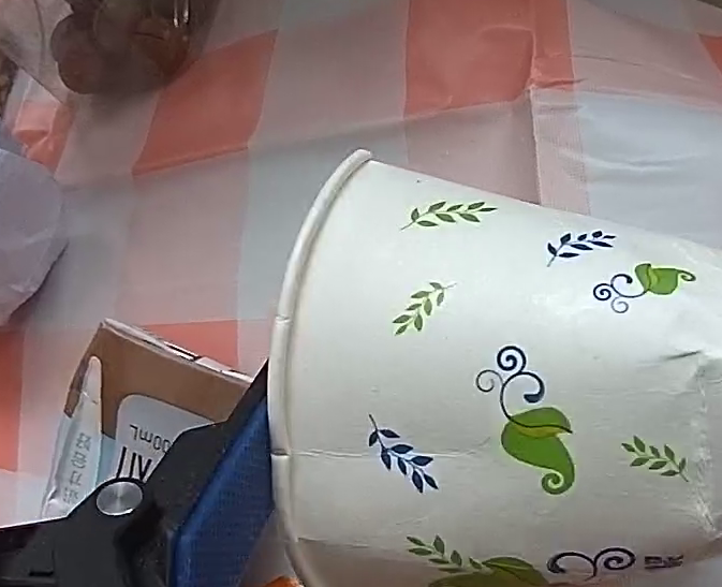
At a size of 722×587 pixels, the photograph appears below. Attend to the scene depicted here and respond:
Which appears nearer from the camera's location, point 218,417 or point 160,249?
point 218,417

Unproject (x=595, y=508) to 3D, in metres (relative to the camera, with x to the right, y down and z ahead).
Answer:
(0.033, 0.033, 0.091)

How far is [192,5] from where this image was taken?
0.822 feet

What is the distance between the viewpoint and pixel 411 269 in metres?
0.10

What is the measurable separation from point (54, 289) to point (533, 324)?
21.6cm

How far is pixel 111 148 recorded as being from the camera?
259 millimetres

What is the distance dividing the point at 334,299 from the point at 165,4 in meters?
0.19

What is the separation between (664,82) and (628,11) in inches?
1.81

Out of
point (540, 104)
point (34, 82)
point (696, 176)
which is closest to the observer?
point (696, 176)

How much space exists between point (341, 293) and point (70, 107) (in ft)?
0.78

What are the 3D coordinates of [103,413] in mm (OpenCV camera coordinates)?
(-68, 32, 163)

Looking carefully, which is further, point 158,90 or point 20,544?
point 158,90

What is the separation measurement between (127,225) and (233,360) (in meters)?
0.08

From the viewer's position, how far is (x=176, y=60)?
0.840 feet

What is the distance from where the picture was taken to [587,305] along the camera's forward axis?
0.307 ft

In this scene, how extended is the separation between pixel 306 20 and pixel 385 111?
0.06 metres

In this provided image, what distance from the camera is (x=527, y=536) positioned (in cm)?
9.6

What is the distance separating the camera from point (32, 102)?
30.2 cm

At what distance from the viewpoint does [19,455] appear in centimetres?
23.5

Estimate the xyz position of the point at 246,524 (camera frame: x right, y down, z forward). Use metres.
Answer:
(-0.019, 0.035, 0.097)

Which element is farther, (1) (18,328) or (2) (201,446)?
(1) (18,328)

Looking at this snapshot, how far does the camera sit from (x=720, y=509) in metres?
0.09

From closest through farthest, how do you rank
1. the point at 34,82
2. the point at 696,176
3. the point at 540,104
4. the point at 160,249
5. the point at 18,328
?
the point at 696,176
the point at 540,104
the point at 160,249
the point at 18,328
the point at 34,82
